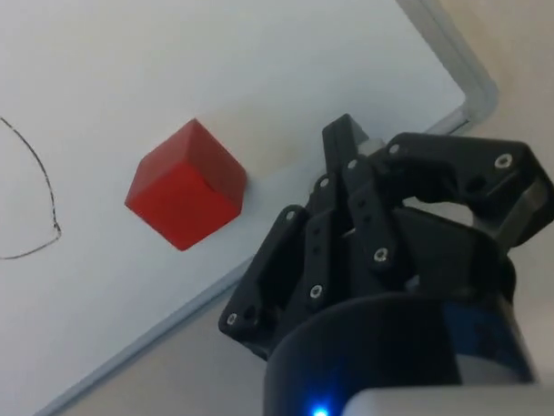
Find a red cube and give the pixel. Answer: (185, 184)
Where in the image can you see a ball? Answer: I don't see a ball.
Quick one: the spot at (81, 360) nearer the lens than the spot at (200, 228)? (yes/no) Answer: No
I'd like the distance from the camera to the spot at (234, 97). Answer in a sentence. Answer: The camera is 33.7 centimeters from the spot at (234, 97).
